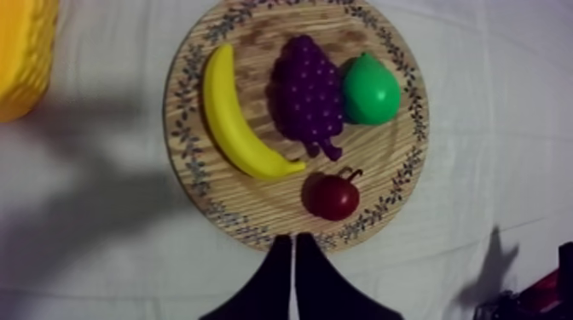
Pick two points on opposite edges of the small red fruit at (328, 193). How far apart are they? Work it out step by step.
Real size ≈ 5.3 cm
Edges: (311, 192), (359, 196)
Size in pixels = √((359 - 311)² + (196 - 192)²) = 48 px
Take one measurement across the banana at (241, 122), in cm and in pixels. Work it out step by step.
Real size ≈ 13.4 cm
Edges: (207, 67), (276, 177)
Size in pixels = √((276 - 207)² + (177 - 67)²) = 130 px
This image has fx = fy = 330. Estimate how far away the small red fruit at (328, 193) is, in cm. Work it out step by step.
Distance = focal length × real size / size in pixels = 330 × 5.3 / 48 = 36.4 cm
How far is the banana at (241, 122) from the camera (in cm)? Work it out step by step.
Distance = focal length × real size / size in pixels = 330 × 13.4 / 130 = 34.0 cm
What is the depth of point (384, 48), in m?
0.40
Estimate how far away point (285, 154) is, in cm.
36.9
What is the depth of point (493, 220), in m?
0.47
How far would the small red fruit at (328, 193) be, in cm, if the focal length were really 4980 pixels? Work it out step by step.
Distance = focal length × real size / size in pixels = 4980 × 5.3 / 48 = 549.9 cm
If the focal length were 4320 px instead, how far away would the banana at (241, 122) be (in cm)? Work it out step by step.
Distance = focal length × real size / size in pixels = 4320 × 13.4 / 130 = 445.3 cm
